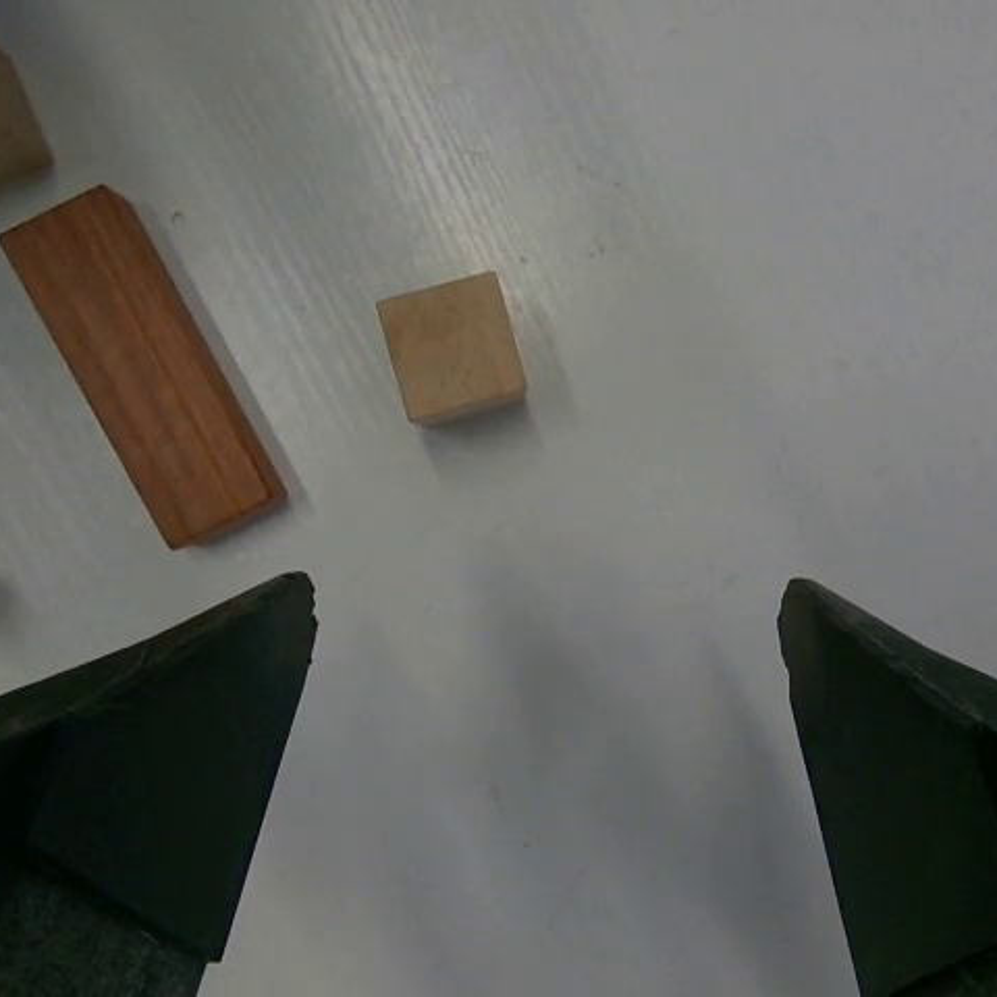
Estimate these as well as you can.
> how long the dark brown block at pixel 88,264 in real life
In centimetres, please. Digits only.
8.9
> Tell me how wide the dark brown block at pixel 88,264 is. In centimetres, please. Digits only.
3.1
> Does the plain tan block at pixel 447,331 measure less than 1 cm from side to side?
Nope
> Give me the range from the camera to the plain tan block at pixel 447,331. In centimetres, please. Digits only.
19.3
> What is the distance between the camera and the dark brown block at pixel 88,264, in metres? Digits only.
0.201
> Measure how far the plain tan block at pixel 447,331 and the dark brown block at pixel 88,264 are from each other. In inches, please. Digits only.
3.7
